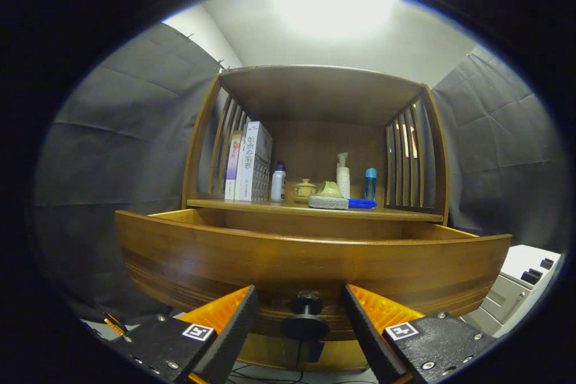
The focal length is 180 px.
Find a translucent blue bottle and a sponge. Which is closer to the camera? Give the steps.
Translucent blue bottle: at (371, 173), depth ~ 54.3 cm
Sponge: at (320, 202), depth ~ 32.7 cm
Depths: 32.7 < 54.3
Closer: sponge
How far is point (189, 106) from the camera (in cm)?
84.3
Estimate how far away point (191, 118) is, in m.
0.877
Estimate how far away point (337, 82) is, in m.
0.365
